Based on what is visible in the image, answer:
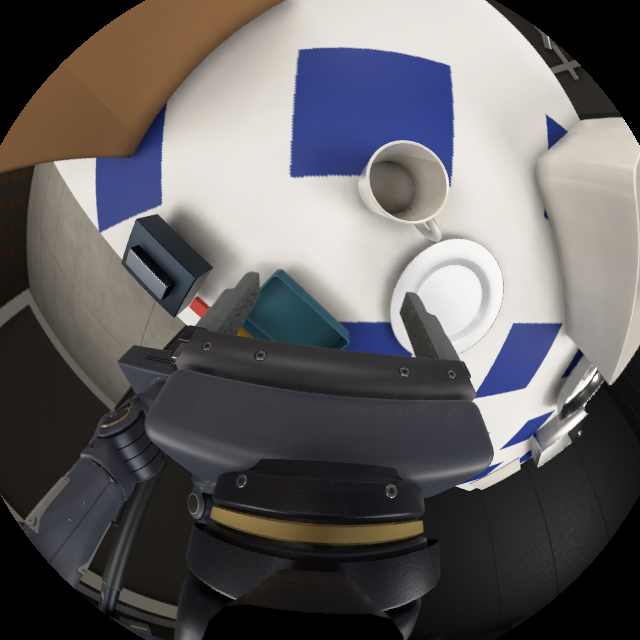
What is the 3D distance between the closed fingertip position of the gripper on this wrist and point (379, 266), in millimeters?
174

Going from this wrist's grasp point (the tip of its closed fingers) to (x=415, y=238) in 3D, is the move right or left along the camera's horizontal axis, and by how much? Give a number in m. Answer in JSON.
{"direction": "right", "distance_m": 0.128}

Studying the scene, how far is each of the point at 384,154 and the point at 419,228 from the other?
0.341ft

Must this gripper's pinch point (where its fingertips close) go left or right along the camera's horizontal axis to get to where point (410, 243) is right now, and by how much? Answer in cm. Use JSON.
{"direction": "right", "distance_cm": 12.1}

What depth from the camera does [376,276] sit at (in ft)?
1.034

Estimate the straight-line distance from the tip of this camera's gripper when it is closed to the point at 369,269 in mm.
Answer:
170

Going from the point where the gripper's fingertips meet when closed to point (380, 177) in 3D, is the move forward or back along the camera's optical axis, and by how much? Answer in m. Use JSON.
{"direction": "forward", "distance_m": 0.076}

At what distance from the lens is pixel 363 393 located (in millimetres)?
64

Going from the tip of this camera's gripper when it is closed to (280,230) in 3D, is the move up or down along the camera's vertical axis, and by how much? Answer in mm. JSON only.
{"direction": "up", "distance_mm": 106}

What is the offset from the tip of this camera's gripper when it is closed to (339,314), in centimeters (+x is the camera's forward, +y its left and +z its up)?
(18.9, -2.2, -1.2)

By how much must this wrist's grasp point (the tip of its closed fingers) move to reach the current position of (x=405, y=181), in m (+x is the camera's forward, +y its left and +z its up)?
(0.075, -0.105, 0.164)

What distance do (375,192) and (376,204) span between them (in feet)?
0.303

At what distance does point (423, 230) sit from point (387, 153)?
0.347ft

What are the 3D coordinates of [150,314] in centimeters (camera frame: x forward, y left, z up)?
(136.1, 132.5, 4.3)

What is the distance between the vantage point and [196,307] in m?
0.284

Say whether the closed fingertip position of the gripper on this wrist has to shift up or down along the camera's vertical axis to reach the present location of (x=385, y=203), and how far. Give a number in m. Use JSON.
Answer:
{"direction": "up", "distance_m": 0.135}

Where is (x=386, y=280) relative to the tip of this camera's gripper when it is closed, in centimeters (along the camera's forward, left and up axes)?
(15.5, -9.1, 3.9)

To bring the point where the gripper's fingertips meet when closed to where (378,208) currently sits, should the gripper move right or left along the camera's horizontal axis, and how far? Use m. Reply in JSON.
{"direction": "right", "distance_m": 0.046}

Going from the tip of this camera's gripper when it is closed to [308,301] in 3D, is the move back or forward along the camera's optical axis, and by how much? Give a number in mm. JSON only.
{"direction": "forward", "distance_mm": 135}

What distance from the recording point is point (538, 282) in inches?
11.09
